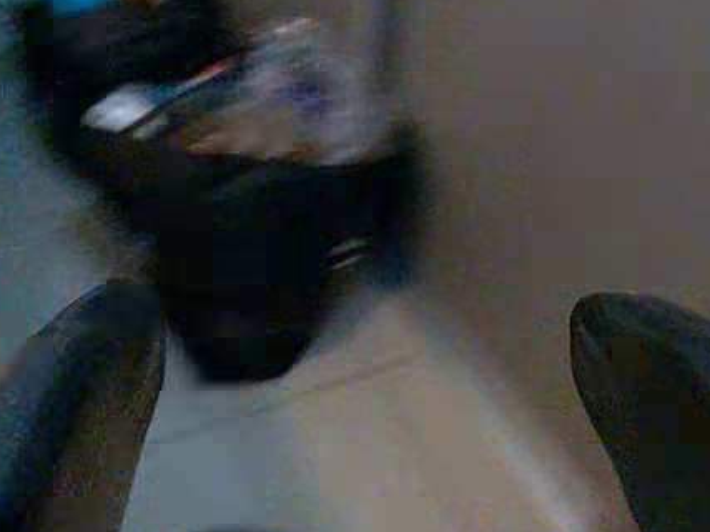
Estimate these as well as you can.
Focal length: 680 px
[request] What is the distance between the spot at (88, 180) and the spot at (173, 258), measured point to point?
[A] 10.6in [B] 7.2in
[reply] B
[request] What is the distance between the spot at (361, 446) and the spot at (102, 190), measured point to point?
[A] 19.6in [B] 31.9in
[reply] A
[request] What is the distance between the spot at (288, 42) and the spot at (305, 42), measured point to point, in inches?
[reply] 0.9in
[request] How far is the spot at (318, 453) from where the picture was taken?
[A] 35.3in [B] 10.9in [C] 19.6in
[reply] A
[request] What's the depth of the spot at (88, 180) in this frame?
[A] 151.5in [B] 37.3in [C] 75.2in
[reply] B
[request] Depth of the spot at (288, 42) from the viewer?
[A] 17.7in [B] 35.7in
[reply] B
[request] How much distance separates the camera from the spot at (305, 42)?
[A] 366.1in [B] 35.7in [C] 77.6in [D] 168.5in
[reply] B
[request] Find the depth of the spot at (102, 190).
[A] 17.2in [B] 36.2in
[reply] B
